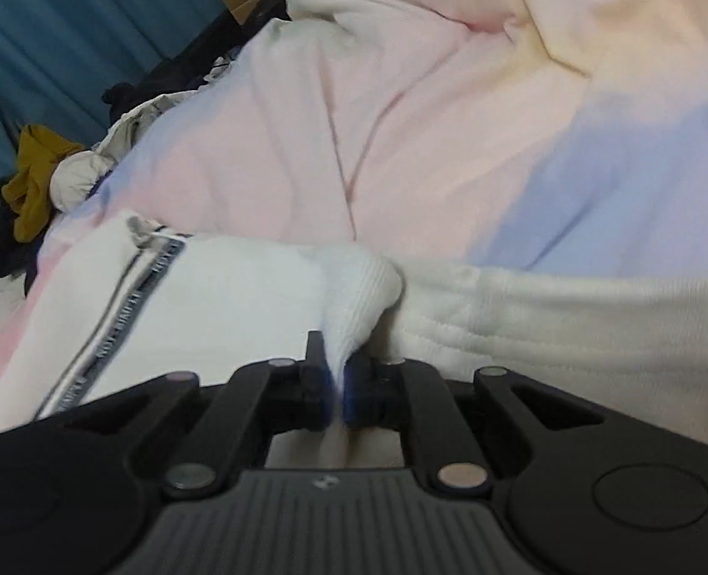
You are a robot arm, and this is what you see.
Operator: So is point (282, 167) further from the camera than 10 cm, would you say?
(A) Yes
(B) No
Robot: A
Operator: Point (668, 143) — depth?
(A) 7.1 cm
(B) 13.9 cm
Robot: B
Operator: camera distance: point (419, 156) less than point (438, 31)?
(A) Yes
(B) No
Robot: A
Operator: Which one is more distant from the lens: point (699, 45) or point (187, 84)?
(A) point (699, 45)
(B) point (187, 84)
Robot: B
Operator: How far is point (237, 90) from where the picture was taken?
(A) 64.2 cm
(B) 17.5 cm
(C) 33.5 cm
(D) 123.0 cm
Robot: C
